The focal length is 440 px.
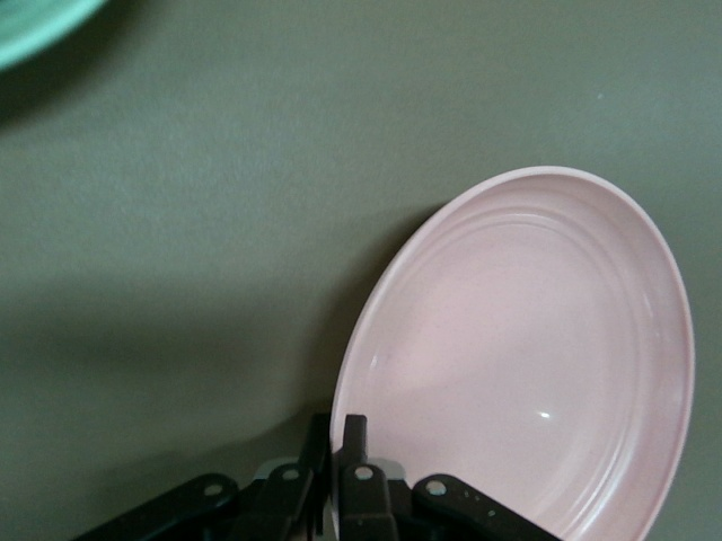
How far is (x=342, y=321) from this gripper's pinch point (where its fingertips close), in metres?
0.045

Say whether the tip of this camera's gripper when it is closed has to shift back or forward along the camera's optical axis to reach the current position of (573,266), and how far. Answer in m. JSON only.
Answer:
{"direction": "forward", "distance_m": 0.029}

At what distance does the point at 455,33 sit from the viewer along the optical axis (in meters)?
0.185

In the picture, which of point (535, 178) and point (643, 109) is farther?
point (643, 109)

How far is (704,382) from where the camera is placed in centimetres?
25.9

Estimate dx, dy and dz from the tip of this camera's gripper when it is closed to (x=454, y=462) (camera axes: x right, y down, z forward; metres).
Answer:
(0.048, 0.016, 0.018)

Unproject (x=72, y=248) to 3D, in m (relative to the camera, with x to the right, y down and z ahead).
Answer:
(-0.091, -0.008, 0.136)

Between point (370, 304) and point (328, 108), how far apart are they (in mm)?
76

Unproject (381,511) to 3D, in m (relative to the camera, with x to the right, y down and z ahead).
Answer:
(0.004, 0.052, 0.096)

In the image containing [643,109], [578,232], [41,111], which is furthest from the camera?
[643,109]

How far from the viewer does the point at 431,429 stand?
177 millimetres

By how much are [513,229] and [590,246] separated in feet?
0.131

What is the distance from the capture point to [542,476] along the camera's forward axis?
0.654ft

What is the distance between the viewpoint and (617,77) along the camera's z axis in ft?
0.730

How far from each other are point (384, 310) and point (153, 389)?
0.275ft

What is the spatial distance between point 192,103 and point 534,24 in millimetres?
158

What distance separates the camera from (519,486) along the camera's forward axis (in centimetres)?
19.5

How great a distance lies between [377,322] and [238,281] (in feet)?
0.172

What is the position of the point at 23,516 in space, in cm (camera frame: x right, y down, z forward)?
(-10.5, 7.4, 13.4)

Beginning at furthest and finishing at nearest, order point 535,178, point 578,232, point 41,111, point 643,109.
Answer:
point 643,109 → point 578,232 → point 535,178 → point 41,111

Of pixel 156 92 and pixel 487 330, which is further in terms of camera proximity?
pixel 487 330

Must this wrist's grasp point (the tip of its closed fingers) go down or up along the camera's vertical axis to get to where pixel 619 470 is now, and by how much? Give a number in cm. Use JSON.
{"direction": "down", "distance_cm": 3.0}

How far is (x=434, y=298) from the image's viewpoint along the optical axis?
173 mm

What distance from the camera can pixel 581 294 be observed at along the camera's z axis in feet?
0.647

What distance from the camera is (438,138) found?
0.184 metres

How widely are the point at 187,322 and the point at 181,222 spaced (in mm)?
34

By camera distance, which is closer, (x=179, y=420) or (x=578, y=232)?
(x=179, y=420)
